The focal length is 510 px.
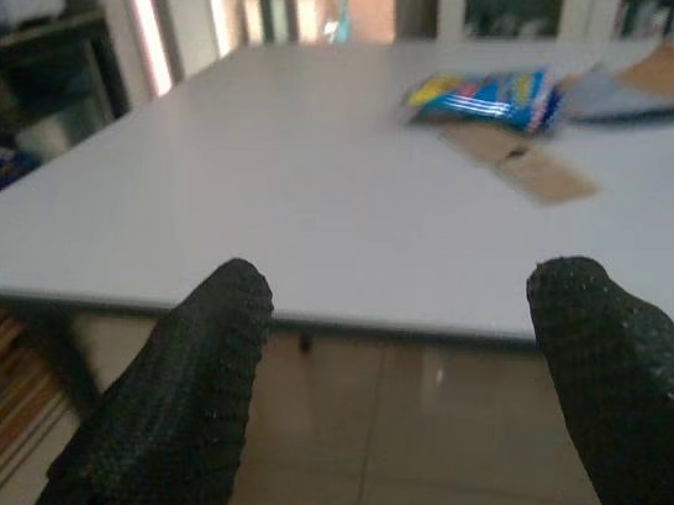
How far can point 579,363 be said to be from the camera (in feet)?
0.268

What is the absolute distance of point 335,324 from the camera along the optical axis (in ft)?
0.831

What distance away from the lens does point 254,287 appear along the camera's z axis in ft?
0.313

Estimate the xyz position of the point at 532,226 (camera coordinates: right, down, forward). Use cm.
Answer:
(12.2, -1.6, 30.9)

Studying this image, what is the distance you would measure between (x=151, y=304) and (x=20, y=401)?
0.888 m

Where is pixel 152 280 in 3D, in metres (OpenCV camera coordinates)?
(-0.107, 0.017, 0.296)

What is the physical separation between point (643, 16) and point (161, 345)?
136.9 cm

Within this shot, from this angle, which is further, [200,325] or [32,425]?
[32,425]

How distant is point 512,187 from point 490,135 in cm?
8.8

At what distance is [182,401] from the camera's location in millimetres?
63

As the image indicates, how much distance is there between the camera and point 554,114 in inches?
16.50

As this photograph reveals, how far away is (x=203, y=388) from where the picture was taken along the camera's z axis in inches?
2.66

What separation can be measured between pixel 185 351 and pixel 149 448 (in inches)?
0.59

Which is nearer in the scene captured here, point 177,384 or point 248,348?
point 177,384

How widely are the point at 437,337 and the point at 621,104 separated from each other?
320 mm

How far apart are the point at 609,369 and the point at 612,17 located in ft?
4.153

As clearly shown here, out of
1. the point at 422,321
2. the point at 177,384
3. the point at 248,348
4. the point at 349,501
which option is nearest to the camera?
the point at 177,384

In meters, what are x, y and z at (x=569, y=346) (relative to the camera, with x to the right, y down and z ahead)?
(0.040, 0.016, 0.085)

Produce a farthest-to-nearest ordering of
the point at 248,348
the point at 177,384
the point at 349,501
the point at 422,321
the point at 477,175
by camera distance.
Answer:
1. the point at 349,501
2. the point at 477,175
3. the point at 422,321
4. the point at 248,348
5. the point at 177,384

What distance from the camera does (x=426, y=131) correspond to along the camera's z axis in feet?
1.498

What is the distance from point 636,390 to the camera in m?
0.066

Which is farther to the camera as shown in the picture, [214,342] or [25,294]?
[25,294]

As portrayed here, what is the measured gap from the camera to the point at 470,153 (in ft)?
1.327
